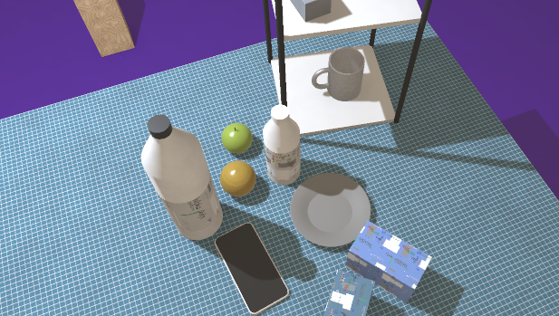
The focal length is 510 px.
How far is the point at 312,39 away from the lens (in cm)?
118.6

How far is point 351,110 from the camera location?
106.7 centimetres

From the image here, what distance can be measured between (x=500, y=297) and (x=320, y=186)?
371 millimetres

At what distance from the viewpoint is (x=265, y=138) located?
0.886 metres

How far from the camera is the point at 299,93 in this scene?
1095mm

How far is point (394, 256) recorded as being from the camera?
2.722 feet

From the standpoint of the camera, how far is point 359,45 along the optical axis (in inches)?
46.09

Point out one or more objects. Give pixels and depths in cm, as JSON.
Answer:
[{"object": "phone", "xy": [251, 268], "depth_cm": 90.7}, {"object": "plate", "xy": [330, 209], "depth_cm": 96.2}, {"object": "bottle", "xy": [181, 178], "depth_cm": 75.3}]

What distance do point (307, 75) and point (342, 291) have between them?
0.498 metres

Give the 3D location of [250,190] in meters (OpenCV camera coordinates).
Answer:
(-0.053, 0.060, 0.962)

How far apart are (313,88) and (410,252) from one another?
1.408 ft

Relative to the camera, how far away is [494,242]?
3.014 ft

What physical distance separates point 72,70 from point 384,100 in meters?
1.539

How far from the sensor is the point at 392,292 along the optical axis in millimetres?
871

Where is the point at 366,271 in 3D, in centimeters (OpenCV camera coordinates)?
(14.7, 19.1, 86.5)
